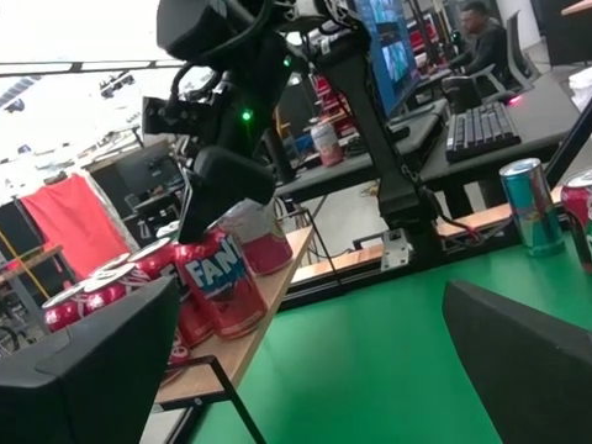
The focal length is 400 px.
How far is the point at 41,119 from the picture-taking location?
171.68 inches

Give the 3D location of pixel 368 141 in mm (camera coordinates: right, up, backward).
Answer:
(114, 128, -644)

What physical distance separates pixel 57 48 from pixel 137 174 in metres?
1.296

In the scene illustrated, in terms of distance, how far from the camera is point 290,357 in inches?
24.99

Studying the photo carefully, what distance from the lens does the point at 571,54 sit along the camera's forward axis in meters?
4.180

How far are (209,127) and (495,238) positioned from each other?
51.1 cm

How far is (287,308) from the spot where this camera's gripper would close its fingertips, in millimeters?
696

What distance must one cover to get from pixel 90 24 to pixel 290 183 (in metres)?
3.664

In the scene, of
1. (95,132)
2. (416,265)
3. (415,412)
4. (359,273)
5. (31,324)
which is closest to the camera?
(415,412)

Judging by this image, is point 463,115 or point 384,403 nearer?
point 384,403

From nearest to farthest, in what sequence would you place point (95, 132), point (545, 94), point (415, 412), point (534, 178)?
point (415, 412) → point (534, 178) → point (545, 94) → point (95, 132)

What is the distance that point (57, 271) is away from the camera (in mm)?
3968

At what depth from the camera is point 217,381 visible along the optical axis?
362 mm

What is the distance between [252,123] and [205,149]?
6.9cm

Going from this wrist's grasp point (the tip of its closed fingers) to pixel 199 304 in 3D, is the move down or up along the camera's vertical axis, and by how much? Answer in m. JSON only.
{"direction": "down", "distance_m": 0.071}

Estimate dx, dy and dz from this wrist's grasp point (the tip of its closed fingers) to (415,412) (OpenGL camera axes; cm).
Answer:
(12.3, -18.5, -32.2)

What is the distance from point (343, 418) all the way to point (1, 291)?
416.1 cm

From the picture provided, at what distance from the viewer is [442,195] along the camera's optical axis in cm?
96.2

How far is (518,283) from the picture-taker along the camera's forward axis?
1.829ft

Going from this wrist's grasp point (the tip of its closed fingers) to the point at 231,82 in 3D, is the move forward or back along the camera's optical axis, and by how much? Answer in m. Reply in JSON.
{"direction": "forward", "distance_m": 0.240}

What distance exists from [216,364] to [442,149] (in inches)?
36.93

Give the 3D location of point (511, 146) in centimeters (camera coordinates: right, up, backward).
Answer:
(46.9, 16.6, -89.4)

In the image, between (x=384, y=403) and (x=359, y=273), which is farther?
(x=359, y=273)

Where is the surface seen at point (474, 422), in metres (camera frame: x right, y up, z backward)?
(0.172, -0.195, -0.392)

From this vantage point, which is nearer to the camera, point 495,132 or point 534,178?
point 534,178

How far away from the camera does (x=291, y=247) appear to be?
591 millimetres

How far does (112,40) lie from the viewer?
3952 millimetres
